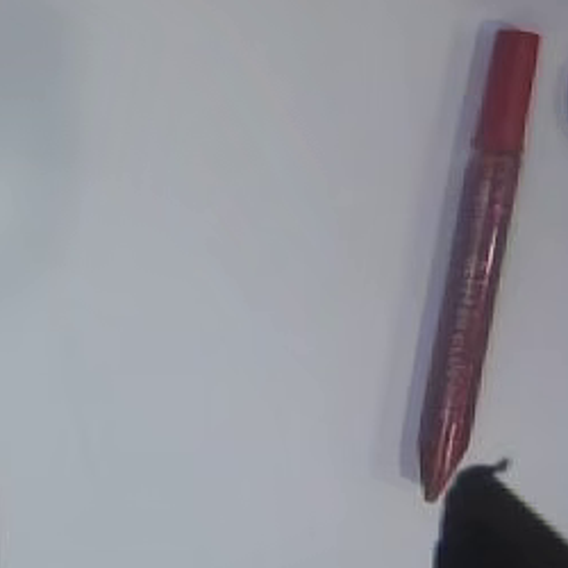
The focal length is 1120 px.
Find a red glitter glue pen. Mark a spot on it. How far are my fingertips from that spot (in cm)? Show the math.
Where the fingertips would meet: pixel (215, 553), depth ≈ 12.0 cm
Red glitter glue pen: pixel (489, 194), depth ≈ 30.3 cm
Ahead = object depth − fingertip depth = 30.3 − 12.0 = 18.3 cm
Right of the fingertips ≈ 7.7 cm
Down from the fingertips ≈ -4.9 cm
Distance = √(ahead² + right² + down²) = √(18.3² + 7.7² + (-4.9)²) = 20.4 cm
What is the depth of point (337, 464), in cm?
31.9
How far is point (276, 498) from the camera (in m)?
0.32
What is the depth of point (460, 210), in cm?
30.8
